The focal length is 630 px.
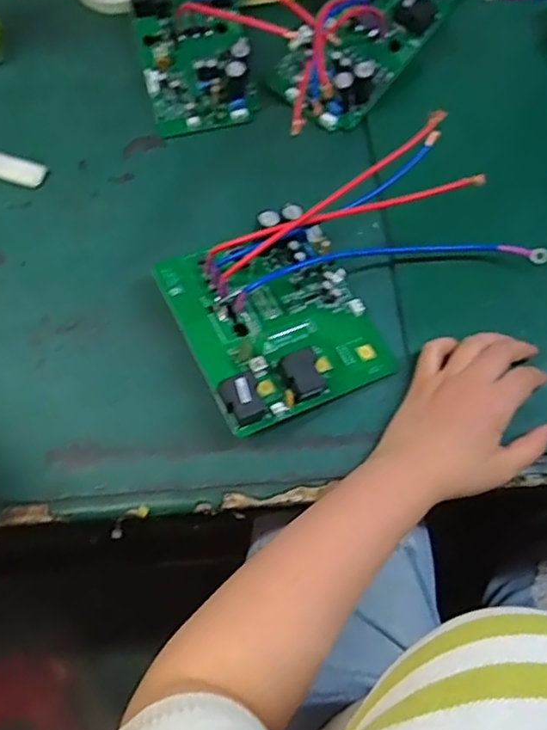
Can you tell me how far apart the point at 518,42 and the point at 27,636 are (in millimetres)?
1044

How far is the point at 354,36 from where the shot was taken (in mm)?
595

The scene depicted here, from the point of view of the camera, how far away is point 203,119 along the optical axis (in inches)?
22.80

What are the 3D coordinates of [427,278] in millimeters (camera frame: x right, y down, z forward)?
(125, -70, 511)

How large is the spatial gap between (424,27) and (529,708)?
1.828 feet

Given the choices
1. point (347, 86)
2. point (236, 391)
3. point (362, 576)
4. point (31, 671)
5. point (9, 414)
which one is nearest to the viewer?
point (362, 576)

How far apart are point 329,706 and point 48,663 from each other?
0.705m

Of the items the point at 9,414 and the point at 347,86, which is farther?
the point at 347,86

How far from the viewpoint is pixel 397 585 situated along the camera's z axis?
507mm

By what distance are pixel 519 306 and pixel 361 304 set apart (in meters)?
0.126

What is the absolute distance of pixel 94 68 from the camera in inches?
23.82

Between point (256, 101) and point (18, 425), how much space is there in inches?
13.98

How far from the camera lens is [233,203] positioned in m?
0.565

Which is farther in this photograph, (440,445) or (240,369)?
(240,369)

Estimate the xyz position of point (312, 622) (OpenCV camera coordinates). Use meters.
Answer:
(0.023, 0.150, 0.363)

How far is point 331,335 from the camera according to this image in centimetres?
49.2

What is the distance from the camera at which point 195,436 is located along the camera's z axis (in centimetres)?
46.2

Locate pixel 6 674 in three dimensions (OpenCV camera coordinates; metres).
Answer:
(-0.410, 0.475, 0.956)

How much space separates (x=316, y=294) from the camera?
50.2cm

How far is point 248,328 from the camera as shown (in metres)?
0.484

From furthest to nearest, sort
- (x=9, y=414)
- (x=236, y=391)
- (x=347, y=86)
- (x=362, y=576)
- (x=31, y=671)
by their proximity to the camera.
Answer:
(x=31, y=671)
(x=347, y=86)
(x=9, y=414)
(x=236, y=391)
(x=362, y=576)

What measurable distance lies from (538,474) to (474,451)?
0.080m

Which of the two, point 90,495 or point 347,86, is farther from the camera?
point 347,86
